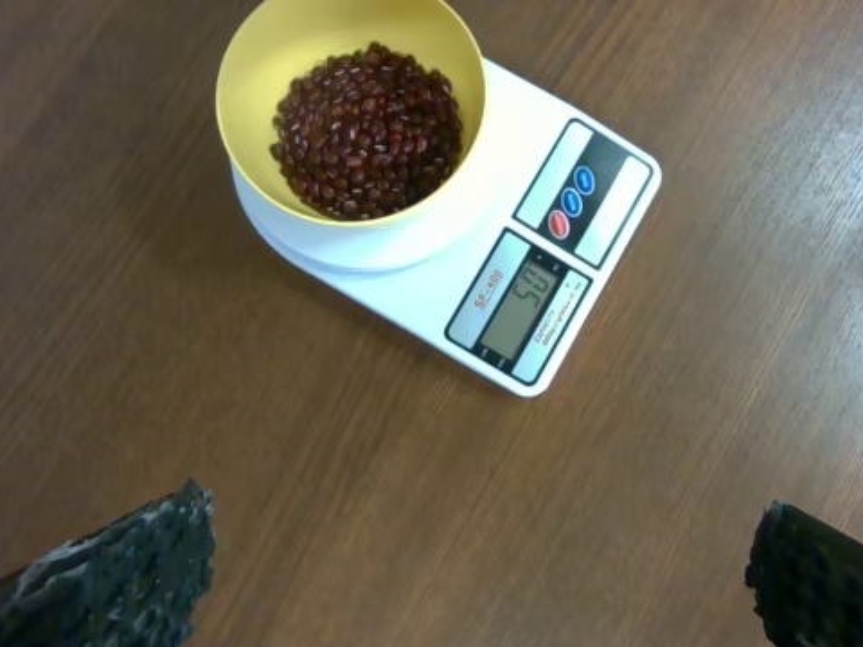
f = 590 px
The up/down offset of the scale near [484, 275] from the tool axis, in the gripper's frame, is 4.1 cm down.
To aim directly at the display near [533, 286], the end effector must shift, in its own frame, down.
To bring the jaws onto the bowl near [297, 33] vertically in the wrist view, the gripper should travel 7.5 cm up.
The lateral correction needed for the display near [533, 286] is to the right.
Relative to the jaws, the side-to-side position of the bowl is 9.4 cm left.
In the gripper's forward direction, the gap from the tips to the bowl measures 24.3 cm.
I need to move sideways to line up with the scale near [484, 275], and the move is 0.4 cm left.
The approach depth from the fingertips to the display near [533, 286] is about 22.0 cm.
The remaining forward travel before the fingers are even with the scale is 21.9 cm.
